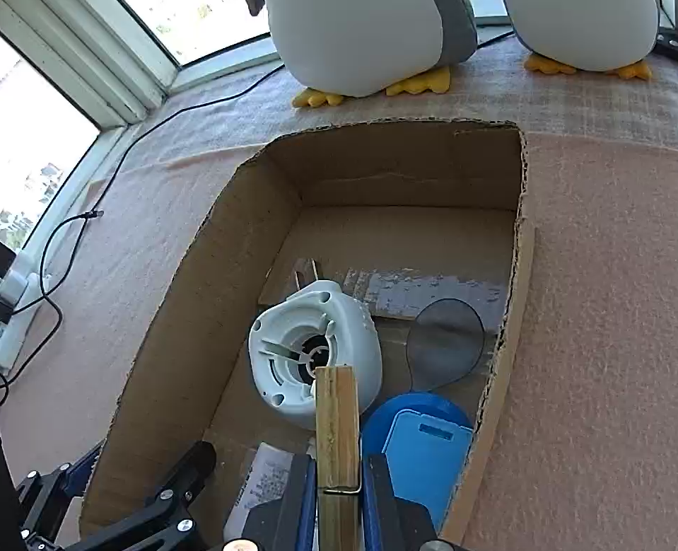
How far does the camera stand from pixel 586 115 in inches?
10.09

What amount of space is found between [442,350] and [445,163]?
0.10 m

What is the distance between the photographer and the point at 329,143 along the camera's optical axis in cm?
24.8

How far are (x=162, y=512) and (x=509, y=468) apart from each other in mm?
156

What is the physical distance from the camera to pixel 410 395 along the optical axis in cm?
17.2

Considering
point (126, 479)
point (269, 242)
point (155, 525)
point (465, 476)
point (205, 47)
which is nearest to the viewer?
point (465, 476)

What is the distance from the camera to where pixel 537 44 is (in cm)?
27.9

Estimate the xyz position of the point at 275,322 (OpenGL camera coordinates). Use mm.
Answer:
(-28, -20, -189)

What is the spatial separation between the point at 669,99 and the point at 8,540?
44.4cm

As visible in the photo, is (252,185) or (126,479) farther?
(252,185)

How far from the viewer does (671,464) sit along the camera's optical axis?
132mm

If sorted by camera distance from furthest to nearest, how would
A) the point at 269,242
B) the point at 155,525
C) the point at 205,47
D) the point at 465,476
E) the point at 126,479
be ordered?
1. the point at 205,47
2. the point at 269,242
3. the point at 126,479
4. the point at 155,525
5. the point at 465,476

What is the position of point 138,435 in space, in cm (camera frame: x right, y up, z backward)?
(-10.7, -8.1, -20.2)

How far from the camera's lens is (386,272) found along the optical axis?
0.791ft

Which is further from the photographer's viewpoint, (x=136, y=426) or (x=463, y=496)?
(x=136, y=426)

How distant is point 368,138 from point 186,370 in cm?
16.3

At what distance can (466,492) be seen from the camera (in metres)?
0.12

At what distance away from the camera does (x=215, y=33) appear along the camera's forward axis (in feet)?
1.75

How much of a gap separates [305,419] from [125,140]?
23.18 inches

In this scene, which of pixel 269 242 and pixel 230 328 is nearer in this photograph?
pixel 230 328

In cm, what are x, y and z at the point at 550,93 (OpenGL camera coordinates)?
(15.5, 14.4, -28.1)

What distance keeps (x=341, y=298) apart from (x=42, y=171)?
597mm

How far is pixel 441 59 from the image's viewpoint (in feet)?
1.05
